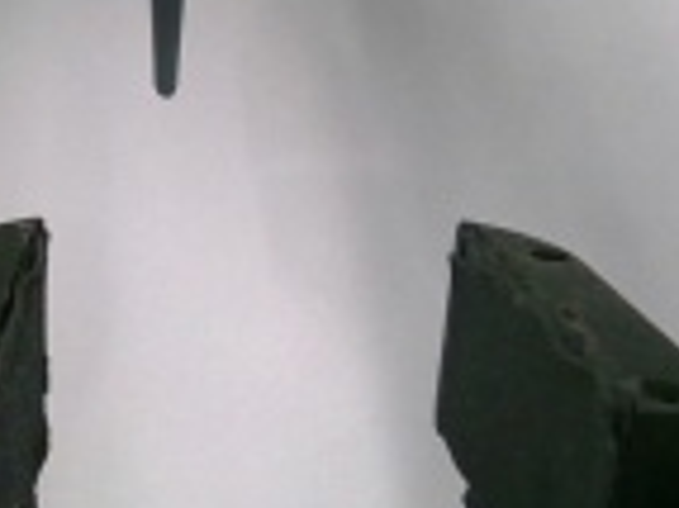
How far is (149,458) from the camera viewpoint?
241 mm

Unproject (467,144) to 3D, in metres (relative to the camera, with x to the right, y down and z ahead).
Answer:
(0.032, -0.029, 0.281)

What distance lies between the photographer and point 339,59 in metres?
0.291

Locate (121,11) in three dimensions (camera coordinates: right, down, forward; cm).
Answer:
(-6.4, -7.1, 29.6)

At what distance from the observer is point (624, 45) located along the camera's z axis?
296 millimetres

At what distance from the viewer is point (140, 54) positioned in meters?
0.290

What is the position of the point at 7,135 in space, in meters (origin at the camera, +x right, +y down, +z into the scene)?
(-0.093, -0.033, 0.277)

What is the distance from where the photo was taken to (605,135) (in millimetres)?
284

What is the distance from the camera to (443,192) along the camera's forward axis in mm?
275

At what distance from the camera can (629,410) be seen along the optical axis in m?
0.074

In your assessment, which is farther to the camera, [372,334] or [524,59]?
[524,59]

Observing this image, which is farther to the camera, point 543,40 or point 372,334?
point 543,40

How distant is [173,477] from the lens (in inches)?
9.43

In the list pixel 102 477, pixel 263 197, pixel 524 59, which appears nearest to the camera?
pixel 102 477

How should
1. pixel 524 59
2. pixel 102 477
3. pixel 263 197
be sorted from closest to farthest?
pixel 102 477 → pixel 263 197 → pixel 524 59

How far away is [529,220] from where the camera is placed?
27.2 cm

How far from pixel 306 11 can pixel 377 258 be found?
0.262ft

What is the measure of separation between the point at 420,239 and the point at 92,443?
96mm

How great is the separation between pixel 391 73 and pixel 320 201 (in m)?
0.045

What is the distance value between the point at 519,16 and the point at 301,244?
0.093 meters

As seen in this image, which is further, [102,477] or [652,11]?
[652,11]

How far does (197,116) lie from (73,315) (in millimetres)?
66

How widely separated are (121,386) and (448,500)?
80 millimetres
